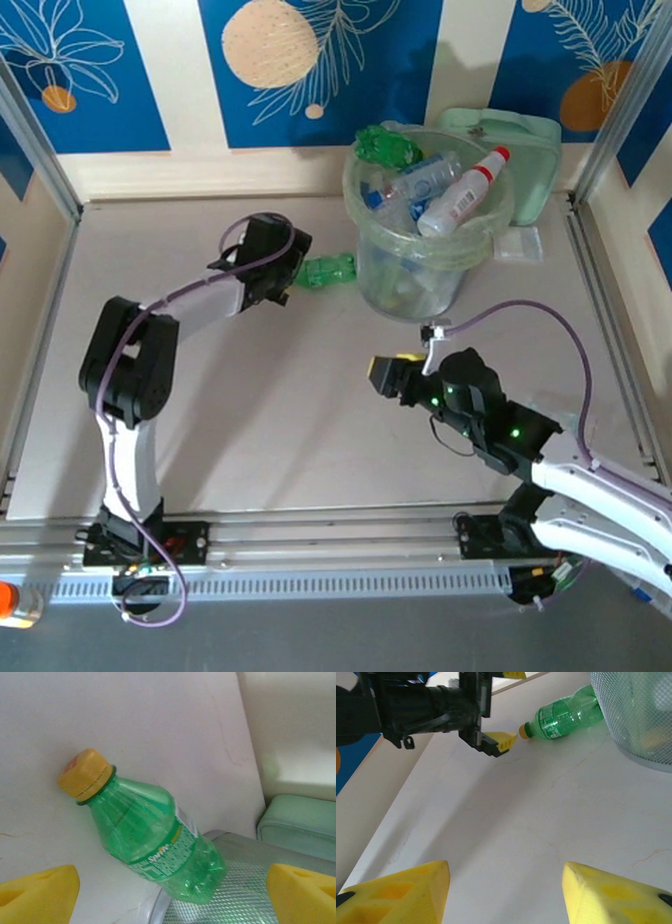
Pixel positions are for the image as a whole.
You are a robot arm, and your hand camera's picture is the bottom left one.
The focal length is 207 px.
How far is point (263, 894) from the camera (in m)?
0.18
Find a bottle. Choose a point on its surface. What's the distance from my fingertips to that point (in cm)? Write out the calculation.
Where the fingertips would meet: at (171, 874), depth: about 9.4 cm
Bottle: at (152, 840), depth: about 12.5 cm
Forward = object depth - fingertip depth = 12.5 - 9.4 = 3.1 cm
Right of the fingertips: about -1.1 cm
Down from the fingertips: about -0.9 cm
Straight-line distance = sqrt(forward^2 + right^2 + down^2) = sqrt(3.1^2 + (-1.1)^2 + (-0.9)^2) = 3.4 cm
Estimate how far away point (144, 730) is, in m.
0.17
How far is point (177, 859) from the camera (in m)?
0.14
